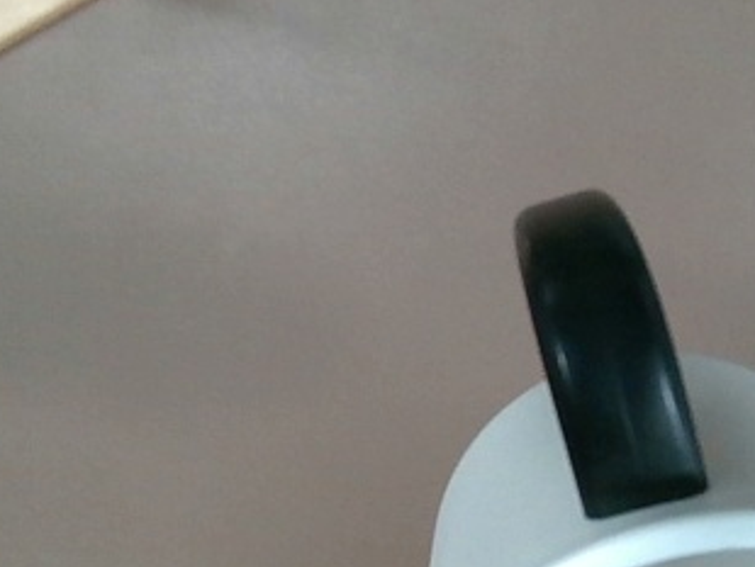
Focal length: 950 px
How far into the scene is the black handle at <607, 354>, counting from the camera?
Its depth is about 11.4 cm.
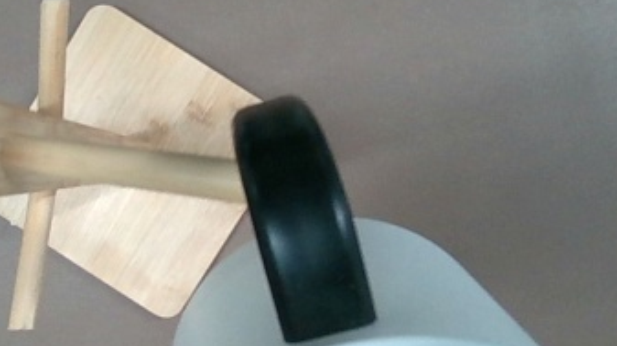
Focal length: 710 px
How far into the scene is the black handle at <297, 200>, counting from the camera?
Its depth is about 11.6 cm.
